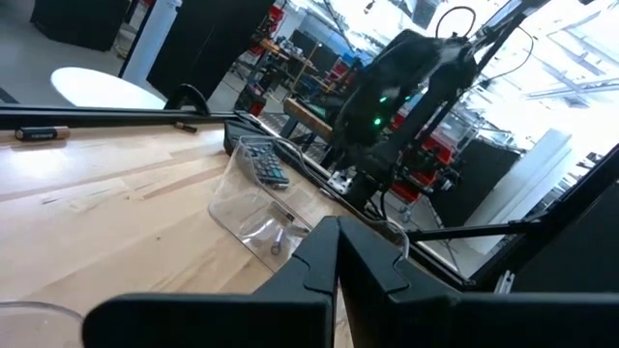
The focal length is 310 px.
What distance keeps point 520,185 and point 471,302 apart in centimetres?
499.0

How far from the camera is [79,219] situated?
0.951 feet

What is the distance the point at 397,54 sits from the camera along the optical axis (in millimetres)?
486

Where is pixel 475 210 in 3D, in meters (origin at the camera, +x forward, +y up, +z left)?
(4.614, -0.496, -2.429)

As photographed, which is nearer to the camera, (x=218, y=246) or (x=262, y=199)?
(x=218, y=246)

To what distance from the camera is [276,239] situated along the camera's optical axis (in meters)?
0.460

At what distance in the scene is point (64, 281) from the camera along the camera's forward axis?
23.6cm

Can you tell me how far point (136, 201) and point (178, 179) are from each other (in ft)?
0.300

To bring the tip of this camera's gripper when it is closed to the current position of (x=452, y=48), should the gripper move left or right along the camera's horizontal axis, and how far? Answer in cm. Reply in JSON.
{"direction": "right", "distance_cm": 23.2}

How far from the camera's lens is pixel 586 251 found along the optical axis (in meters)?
0.643

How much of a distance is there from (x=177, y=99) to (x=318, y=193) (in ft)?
1.234

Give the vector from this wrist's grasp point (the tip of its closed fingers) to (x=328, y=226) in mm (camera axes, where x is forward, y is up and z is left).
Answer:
(-16, 4, 5)

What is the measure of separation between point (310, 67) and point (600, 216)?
4473mm

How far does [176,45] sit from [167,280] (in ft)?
10.362

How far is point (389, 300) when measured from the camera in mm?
58

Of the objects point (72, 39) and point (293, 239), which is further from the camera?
point (72, 39)

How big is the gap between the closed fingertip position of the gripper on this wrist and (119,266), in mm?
251

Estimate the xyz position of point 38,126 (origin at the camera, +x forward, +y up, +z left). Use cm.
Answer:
(35.3, 5.8, 31.1)

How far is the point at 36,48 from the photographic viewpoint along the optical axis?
2.515 metres

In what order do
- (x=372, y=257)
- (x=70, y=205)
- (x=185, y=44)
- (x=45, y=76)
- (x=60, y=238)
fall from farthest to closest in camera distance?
(x=185, y=44), (x=45, y=76), (x=70, y=205), (x=60, y=238), (x=372, y=257)

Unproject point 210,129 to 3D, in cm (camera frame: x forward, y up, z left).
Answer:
(66.8, 10.2, 21.6)

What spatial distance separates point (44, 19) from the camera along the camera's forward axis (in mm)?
2737

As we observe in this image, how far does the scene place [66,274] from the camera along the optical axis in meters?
0.242

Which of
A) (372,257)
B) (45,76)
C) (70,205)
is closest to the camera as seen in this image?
(372,257)

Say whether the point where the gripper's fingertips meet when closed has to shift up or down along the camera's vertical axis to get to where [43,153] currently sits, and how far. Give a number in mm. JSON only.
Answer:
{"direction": "up", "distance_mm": 44}

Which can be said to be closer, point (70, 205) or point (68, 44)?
point (70, 205)

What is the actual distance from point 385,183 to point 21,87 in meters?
2.441
